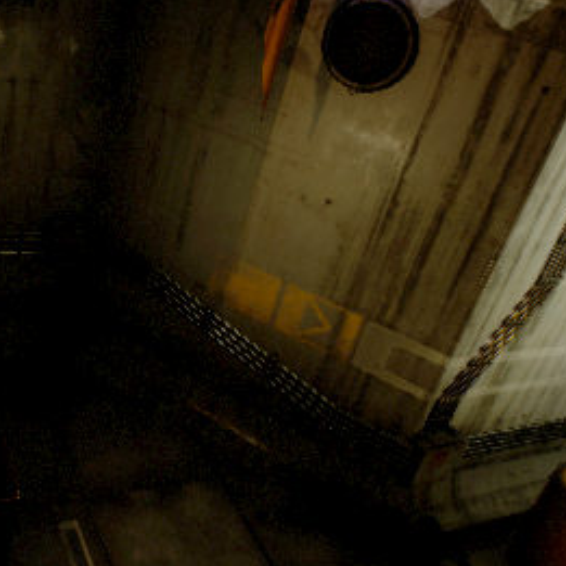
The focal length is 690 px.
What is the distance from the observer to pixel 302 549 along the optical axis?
7086 millimetres

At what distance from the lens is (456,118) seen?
6.20m

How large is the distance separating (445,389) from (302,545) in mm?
2074

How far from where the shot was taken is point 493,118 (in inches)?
240

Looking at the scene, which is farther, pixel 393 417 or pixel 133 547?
pixel 393 417

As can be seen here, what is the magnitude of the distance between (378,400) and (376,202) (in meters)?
2.06

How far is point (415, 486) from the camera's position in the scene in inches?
298

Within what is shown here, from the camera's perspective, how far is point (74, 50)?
22.4 ft

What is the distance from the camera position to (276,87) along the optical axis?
6654 mm

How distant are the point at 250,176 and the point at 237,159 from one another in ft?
0.73

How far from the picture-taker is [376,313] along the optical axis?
7.09 metres

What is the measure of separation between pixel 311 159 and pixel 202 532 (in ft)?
12.3

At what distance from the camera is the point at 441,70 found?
240 inches

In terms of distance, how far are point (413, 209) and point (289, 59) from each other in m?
1.80

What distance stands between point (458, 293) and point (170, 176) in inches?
123

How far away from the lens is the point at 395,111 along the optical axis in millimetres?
6354

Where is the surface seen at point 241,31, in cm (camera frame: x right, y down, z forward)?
(-43, -244, 658)

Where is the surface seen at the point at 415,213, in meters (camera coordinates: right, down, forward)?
(1.15, -0.66, 6.61)

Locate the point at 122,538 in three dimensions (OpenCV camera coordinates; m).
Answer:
(-1.52, 2.35, 6.43)
